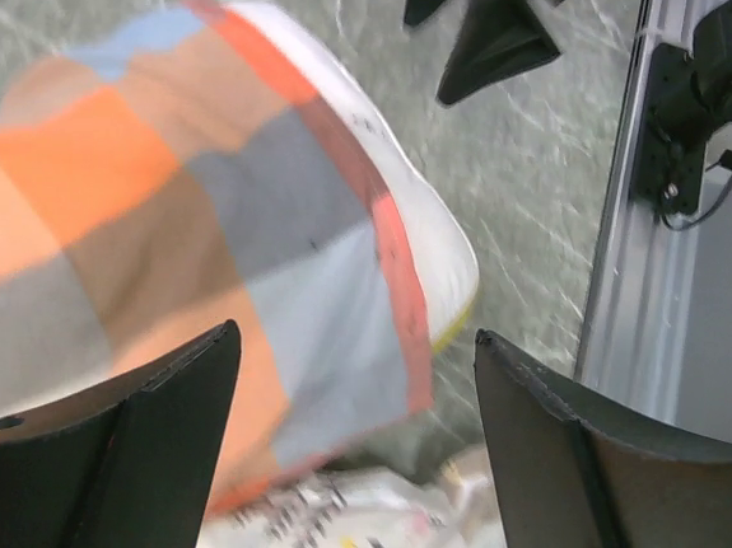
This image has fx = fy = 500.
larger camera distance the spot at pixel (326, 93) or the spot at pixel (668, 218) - The spot at pixel (668, 218)
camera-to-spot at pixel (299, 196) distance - 0.362 meters
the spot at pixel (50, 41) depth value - 0.483 meters
